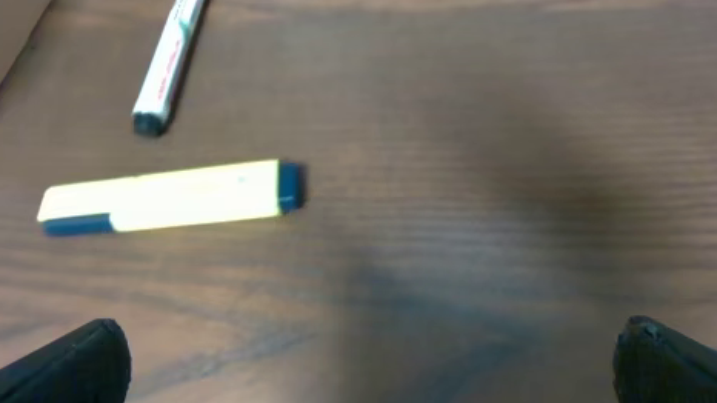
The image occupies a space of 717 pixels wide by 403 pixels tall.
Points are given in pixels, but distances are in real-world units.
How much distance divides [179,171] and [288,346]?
0.093 m

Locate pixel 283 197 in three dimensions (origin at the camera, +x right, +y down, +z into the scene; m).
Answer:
(-0.032, -0.002, 0.217)

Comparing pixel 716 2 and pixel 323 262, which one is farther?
pixel 716 2

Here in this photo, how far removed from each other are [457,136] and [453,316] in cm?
8.6

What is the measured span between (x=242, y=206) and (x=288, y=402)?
0.081m

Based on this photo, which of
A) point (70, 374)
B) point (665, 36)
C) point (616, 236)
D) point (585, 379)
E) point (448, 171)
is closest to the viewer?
point (70, 374)

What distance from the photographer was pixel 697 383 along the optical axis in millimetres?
73

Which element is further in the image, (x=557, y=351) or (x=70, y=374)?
(x=557, y=351)

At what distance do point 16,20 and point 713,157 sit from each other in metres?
0.380

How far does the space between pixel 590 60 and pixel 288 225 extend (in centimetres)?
17.2

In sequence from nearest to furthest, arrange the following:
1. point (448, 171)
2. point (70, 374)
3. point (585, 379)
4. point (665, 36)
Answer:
point (70, 374)
point (585, 379)
point (448, 171)
point (665, 36)

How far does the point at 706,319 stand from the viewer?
7.31 inches

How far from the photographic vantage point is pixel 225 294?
0.695 feet

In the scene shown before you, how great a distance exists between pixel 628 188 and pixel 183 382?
7.88 inches

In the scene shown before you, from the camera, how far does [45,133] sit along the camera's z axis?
0.870 feet

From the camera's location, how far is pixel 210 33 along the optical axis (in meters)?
0.288

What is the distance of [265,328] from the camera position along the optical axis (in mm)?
203

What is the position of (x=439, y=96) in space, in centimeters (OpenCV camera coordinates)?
(4.1, -5.3, 24.8)

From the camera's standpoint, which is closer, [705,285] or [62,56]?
[705,285]

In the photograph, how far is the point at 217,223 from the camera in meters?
0.228

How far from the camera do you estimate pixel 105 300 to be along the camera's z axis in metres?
0.216

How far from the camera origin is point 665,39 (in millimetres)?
249

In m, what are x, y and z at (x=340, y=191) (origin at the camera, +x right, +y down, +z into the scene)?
(-0.008, -0.005, 0.229)
